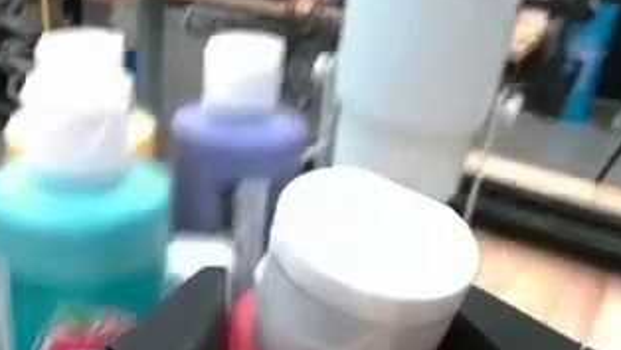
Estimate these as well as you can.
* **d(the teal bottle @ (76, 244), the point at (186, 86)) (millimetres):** 3479
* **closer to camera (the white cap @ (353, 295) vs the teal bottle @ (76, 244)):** white cap
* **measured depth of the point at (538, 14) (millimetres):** 1867
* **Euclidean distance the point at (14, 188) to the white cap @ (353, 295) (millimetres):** 118
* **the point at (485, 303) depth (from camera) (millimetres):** 90
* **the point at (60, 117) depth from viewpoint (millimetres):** 153
